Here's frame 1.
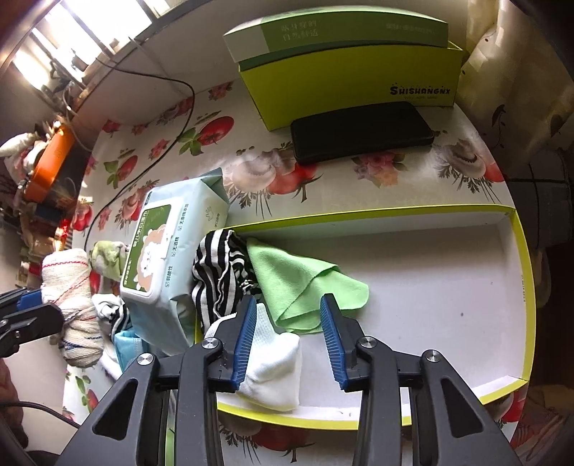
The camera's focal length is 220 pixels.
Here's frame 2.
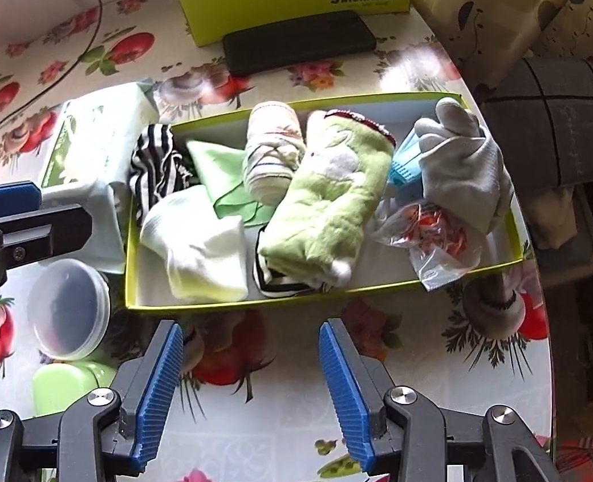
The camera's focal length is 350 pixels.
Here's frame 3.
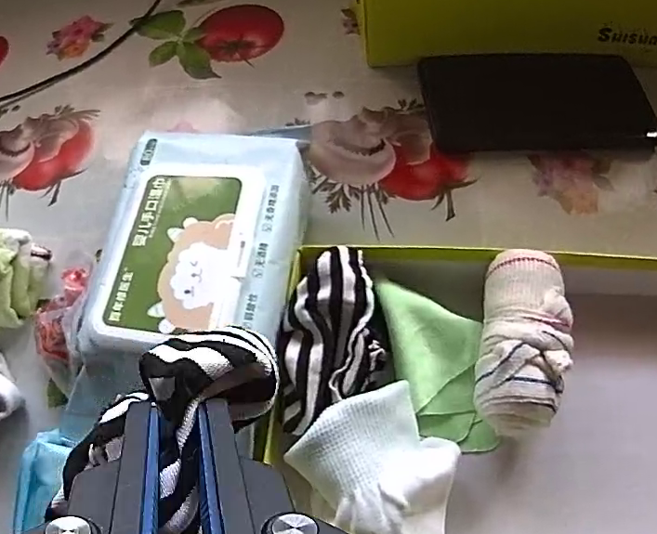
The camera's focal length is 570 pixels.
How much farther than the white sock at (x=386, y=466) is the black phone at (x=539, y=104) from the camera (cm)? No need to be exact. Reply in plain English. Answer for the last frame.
Approximately 12 centimetres.
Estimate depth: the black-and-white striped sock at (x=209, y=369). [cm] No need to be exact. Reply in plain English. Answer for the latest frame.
Around 12 centimetres.
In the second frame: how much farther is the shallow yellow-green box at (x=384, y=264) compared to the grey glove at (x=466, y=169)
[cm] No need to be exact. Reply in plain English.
5 centimetres behind.
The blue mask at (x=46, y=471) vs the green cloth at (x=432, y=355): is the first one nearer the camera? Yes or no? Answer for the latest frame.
Yes.
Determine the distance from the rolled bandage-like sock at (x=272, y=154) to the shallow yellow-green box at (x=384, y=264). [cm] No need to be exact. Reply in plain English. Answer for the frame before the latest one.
Somewhere around 11 centimetres.
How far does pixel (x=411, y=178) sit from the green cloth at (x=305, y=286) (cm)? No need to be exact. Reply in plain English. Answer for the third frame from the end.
About 15 centimetres apart.
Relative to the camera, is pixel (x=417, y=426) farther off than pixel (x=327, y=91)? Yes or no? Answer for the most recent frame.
No.
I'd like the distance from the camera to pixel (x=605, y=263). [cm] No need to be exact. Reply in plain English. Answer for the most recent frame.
Maybe 27 centimetres.
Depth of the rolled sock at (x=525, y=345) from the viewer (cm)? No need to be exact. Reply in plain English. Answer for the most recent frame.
Its depth is about 23 centimetres.
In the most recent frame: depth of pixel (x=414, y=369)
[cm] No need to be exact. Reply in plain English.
Depth: 26 centimetres.
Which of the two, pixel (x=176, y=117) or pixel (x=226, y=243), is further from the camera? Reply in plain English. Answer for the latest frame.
Pixel (x=176, y=117) is the farther one.
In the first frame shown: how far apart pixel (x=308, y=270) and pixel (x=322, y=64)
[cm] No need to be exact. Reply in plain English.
Around 21 centimetres.
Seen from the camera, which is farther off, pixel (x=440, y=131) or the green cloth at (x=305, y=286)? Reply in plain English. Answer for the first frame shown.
Pixel (x=440, y=131) is the farther one.
